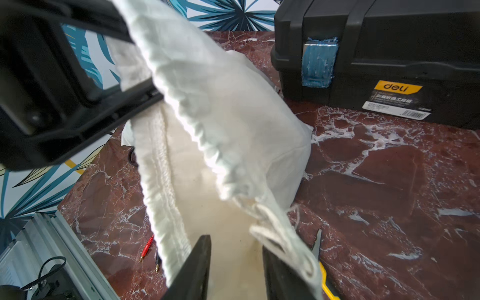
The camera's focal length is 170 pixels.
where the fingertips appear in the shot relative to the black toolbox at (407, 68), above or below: below
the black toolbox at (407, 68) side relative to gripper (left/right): right
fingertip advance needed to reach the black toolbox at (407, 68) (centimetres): 17.8
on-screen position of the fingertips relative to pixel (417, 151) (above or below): below
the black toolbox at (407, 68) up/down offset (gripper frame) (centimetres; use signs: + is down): -7.6
